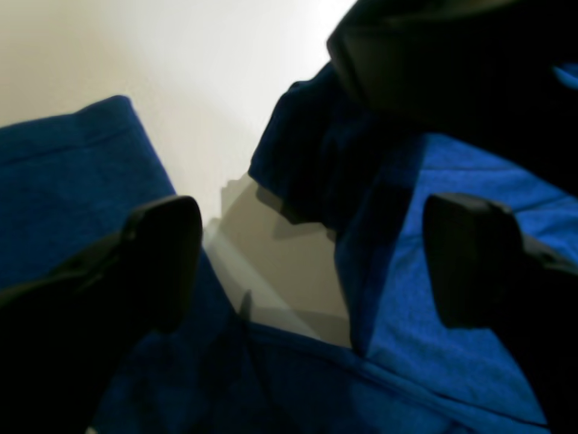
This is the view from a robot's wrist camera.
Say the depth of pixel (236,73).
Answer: approx. 0.213 meters
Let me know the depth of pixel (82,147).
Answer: approx. 0.183 meters
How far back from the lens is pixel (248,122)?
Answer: approx. 0.206 meters
